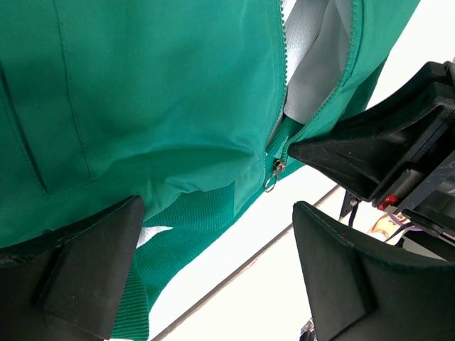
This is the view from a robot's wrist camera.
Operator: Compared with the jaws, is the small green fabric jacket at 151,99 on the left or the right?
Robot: left
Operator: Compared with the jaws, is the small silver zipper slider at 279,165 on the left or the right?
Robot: right
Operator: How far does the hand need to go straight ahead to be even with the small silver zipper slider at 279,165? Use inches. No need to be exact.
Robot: 4 in
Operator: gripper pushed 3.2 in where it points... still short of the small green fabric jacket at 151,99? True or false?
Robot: false
